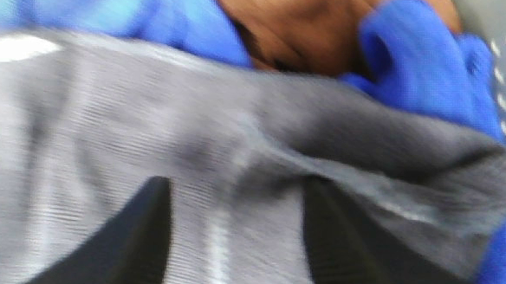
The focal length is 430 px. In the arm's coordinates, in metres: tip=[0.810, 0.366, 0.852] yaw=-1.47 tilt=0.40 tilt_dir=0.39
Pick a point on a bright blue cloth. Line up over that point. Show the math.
Bright blue cloth: pixel (431, 72)
Going straight down, the gripper lands at: (243, 186)
Error right in the picture ~ 0.066 m
Error up in the picture ~ 0.042 m
Picture right, in the arm's axes = (cos(yaw), sin(yaw)) = (cos(-1.47), sin(-1.47)) = (0.101, -0.995)
Picture up, in the arm's axes = (-sin(yaw), cos(yaw)) = (0.995, 0.101)
Move = error right * picture right + error up * picture up = 0.066 * (0.101, -0.995) + 0.042 * (0.995, 0.101) = (0.048, -0.061) m
Goal = tip + move = (0.810, 0.366) + (0.048, -0.061) = (0.858, 0.305) m
Length of the move = sqrt(0.048**2 + (-0.061)**2) = 0.078 m
Lined up to begin with (within 0.02 m)? 0.078 >= 0.02, so no
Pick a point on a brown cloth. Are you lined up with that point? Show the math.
Brown cloth: pixel (295, 5)
Going straight down, the gripper lands at: (243, 186)
Error right in the picture ~ 0.018 m
Error up in the picture ~ 0.074 m
Picture right, in the arm's axes = (cos(yaw), sin(yaw)) = (cos(-1.47), sin(-1.47)) = (0.101, -0.995)
Picture up, in the arm's axes = (-sin(yaw), cos(yaw)) = (0.995, 0.101)
Move = error right * picture right + error up * picture up = 0.018 * (0.101, -0.995) + 0.074 * (0.995, 0.101) = (0.075, -0.010) m
Goal = tip + move = (0.810, 0.366) + (0.075, -0.010) = (0.885, 0.356) m
Length of the move = sqrt(0.075**2 + (-0.010)**2) = 0.076 m
Lined up (within 0.02 m)? 0.076 >= 0.02, so no
